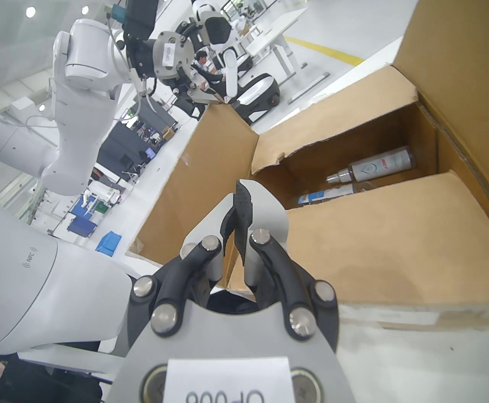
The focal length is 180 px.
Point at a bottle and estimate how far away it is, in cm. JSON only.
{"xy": [398, 160], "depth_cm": 27.5}
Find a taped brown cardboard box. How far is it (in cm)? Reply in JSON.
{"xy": [403, 252], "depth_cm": 13.2}
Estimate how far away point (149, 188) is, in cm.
358.6
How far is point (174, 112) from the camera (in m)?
4.684
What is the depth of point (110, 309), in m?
0.379
